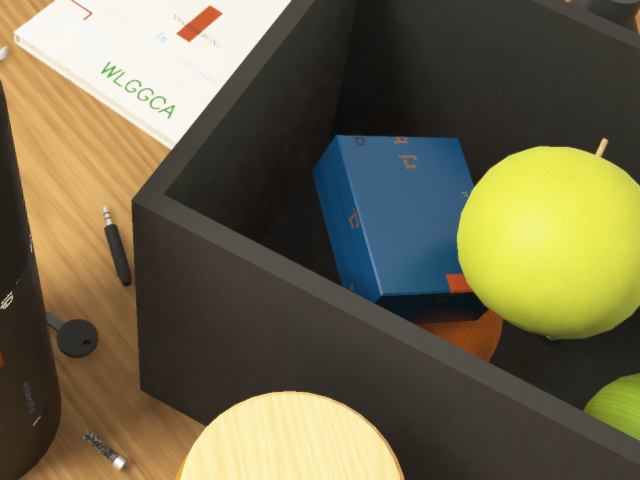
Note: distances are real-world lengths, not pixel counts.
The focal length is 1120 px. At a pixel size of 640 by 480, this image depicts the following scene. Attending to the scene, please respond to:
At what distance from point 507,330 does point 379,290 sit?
0.534ft

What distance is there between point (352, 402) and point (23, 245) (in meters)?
0.15

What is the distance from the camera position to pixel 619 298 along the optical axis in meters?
0.44

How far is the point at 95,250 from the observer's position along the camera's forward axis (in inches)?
24.25

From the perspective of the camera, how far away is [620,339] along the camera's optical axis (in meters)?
0.62

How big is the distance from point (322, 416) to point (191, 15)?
0.37m

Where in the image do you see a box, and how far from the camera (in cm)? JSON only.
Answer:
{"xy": [399, 223], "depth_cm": 49.5}

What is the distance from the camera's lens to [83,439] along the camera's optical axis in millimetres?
556

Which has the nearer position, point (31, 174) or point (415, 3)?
point (415, 3)

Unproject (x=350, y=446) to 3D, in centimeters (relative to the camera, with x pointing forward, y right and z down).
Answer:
(40.6, 1.1, 7.5)

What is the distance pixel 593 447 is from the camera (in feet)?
1.32

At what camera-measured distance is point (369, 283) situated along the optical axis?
0.48 meters

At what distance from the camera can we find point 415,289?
480mm

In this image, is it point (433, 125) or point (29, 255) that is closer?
point (29, 255)

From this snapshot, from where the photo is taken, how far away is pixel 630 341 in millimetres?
620

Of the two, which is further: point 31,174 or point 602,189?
point 31,174

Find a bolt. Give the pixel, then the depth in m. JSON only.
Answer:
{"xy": [107, 452], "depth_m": 0.548}

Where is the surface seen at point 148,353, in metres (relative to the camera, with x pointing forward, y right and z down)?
(0.534, -0.081, 0.054)

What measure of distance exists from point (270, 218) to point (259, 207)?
3.5cm
